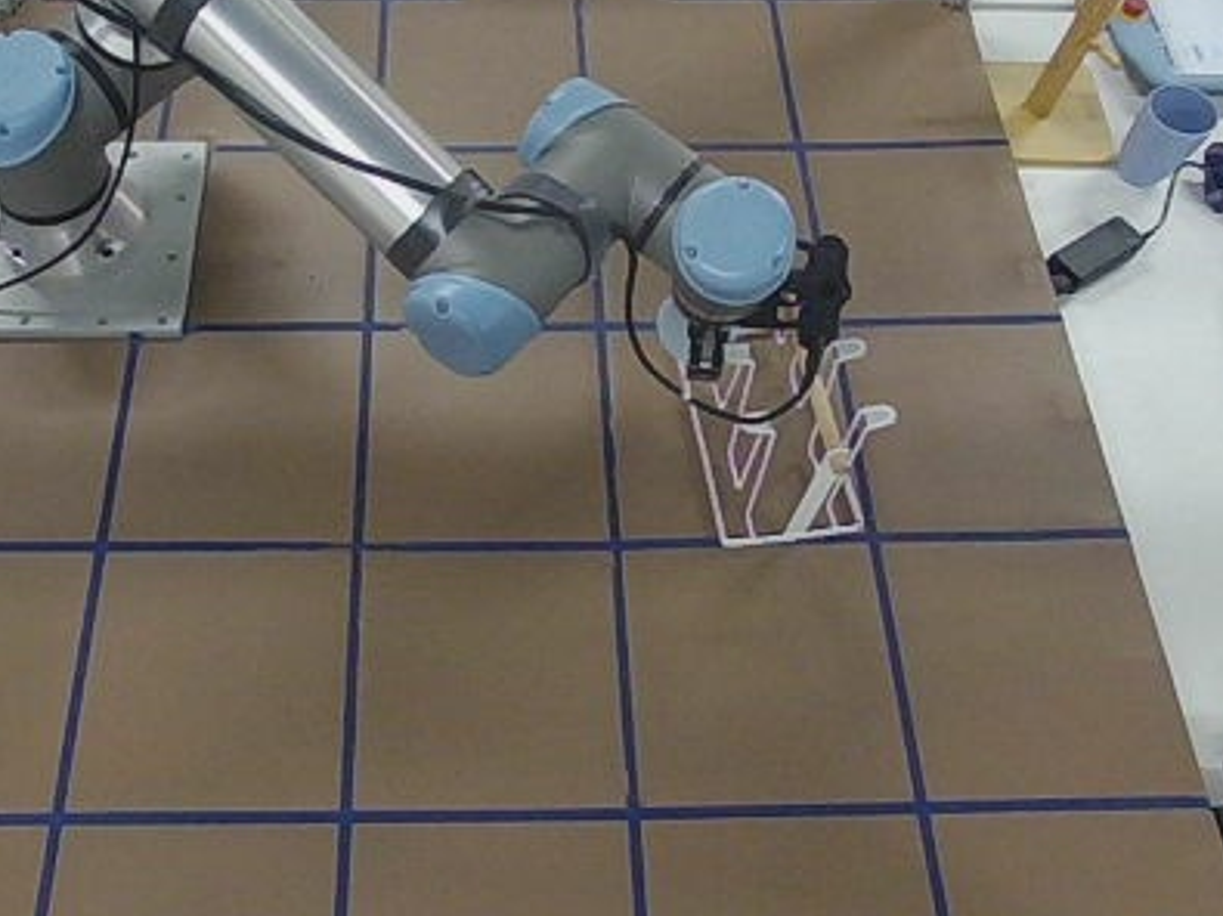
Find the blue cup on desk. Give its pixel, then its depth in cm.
(1175, 122), 130.3 cm
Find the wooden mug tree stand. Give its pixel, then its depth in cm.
(1054, 106), 139.3 cm
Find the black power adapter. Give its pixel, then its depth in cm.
(1106, 246), 129.4 cm
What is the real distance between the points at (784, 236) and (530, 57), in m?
0.74
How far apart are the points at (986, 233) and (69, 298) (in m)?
0.97
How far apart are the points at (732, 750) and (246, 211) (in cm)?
74.4
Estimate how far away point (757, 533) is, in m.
1.06
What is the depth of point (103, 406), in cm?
113.8
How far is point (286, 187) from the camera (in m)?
1.27
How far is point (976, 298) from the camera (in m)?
1.19
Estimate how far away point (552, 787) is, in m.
0.96
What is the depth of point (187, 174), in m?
1.27
